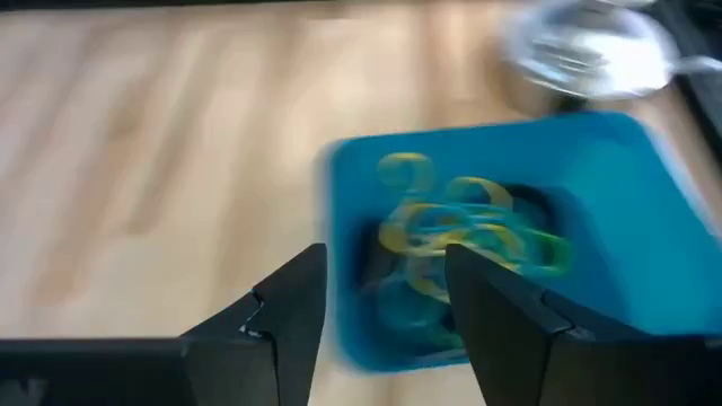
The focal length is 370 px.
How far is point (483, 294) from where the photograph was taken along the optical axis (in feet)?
0.270

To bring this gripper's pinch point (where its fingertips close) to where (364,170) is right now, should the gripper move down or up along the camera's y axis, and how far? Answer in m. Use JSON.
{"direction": "up", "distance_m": 0.037}

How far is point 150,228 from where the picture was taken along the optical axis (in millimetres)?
271

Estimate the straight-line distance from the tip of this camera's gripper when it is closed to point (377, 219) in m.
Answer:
0.134

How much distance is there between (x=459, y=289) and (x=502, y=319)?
0.81 inches

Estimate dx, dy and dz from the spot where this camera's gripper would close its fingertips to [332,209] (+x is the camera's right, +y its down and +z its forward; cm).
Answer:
(-2.5, -1.4, 9.3)

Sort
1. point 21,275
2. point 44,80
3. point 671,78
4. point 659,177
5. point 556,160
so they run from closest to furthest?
1. point 659,177
2. point 556,160
3. point 21,275
4. point 671,78
5. point 44,80

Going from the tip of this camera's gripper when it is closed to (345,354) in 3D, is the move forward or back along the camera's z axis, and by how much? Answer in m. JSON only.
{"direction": "forward", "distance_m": 0.049}

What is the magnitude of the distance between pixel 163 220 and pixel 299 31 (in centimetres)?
23.0

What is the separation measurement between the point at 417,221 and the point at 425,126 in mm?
101

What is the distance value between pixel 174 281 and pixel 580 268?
0.267 metres

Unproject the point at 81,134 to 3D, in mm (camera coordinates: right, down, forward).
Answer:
(-245, -59, 323)

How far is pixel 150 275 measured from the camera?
25.1cm

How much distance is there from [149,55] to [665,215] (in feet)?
1.457

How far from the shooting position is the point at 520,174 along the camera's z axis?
0.802 feet

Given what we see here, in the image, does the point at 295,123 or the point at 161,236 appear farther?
the point at 295,123

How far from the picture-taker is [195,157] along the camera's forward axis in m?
0.301

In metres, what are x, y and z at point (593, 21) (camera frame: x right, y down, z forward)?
(0.168, -0.128, 0.260)

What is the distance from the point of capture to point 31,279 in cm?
25.6

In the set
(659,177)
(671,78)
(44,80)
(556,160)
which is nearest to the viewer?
(659,177)

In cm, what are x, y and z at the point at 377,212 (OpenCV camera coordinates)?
(1.3, 0.8, 24.6)

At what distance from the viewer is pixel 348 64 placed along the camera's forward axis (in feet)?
1.130

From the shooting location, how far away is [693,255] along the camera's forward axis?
0.181 m

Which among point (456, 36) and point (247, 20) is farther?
point (247, 20)

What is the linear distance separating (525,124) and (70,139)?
14.42 inches

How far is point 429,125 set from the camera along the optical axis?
0.301 metres

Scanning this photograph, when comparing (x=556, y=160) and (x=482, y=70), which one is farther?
(x=482, y=70)
